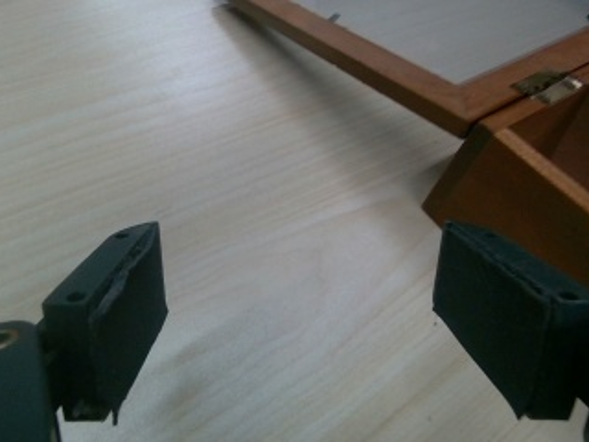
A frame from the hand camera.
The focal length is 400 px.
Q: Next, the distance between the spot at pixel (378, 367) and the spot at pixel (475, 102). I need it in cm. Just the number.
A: 10.3
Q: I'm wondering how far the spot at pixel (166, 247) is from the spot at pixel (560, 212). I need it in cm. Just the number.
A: 13.8
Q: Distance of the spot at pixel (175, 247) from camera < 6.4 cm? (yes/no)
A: no
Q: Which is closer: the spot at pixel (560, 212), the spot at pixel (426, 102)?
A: spot at pixel (560, 212)
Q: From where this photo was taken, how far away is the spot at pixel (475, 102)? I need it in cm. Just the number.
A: 15.2
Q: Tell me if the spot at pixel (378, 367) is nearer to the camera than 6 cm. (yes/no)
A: no
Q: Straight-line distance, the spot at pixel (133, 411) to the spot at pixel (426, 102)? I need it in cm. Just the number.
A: 15.0
